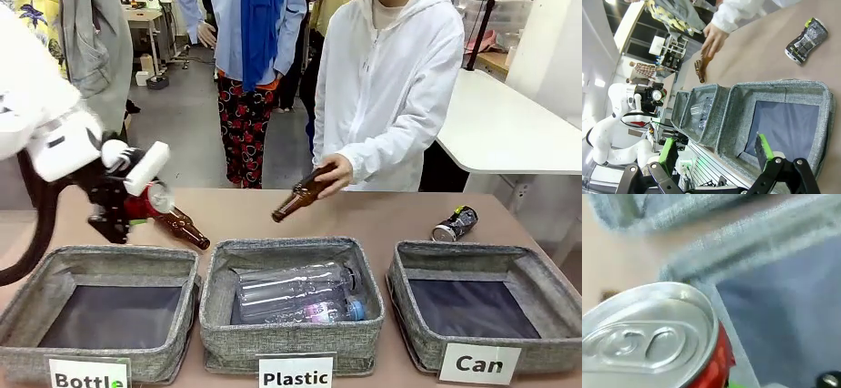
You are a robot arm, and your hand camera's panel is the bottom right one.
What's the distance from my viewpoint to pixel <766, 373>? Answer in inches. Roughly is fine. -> 13 inches or so.
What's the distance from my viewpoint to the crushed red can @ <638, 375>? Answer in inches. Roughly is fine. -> 4 inches or so.
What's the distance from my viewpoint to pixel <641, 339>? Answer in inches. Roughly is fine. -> 4 inches or so.
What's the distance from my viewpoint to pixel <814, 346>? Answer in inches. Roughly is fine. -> 12 inches or so.
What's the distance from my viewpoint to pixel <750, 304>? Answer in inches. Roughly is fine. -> 13 inches or so.
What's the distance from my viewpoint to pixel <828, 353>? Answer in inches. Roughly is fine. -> 12 inches or so.
